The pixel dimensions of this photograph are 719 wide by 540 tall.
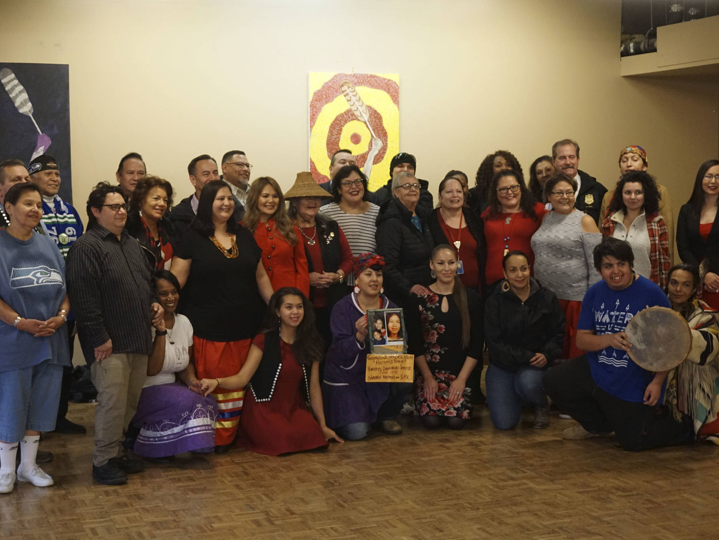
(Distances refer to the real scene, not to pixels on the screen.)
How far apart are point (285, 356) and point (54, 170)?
66.6 inches

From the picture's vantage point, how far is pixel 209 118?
6.41 metres

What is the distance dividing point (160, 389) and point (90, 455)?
1.99 feet

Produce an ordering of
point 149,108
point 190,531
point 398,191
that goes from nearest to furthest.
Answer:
point 190,531 → point 398,191 → point 149,108

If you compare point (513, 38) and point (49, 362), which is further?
point (513, 38)

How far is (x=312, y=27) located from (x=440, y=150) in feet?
4.91

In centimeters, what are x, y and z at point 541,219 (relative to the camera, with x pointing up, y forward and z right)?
(33, 532, 119)

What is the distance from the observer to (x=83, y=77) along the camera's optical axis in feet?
20.1

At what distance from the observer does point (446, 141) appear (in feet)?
23.1

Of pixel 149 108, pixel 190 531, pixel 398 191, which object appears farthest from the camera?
pixel 149 108

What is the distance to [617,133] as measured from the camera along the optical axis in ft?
24.8

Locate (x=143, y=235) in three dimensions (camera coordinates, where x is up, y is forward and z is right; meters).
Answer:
(0.20, 4.66, -1.25)

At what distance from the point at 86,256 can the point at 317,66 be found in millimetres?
3349

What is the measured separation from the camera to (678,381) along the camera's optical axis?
4658 mm

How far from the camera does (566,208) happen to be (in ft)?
16.8

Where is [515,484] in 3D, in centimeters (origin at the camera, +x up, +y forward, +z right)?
(-103, 392, 75)

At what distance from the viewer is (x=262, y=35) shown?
6.51 metres

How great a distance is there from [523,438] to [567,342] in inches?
31.4

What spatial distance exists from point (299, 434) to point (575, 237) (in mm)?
2104

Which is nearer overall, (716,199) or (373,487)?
(373,487)

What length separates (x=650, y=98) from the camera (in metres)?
7.65

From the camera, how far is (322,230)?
501 cm

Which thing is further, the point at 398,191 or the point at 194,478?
the point at 398,191
